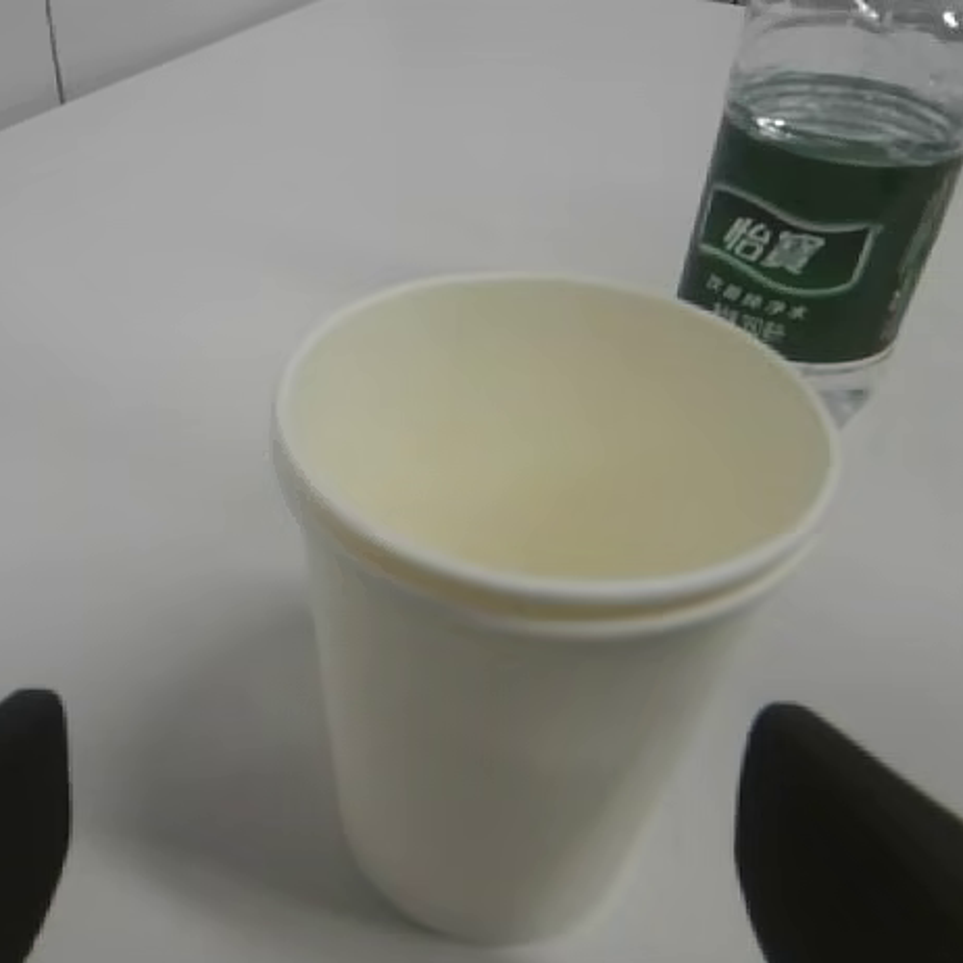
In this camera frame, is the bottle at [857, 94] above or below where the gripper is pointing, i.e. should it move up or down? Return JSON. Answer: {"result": "up"}
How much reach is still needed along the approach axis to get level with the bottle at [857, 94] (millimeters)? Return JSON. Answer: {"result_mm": 152}
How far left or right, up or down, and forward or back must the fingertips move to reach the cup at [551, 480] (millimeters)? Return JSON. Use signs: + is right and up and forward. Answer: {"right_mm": 23, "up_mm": 10, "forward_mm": 56}
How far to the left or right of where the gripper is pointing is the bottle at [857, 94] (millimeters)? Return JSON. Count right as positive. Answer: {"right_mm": 102}
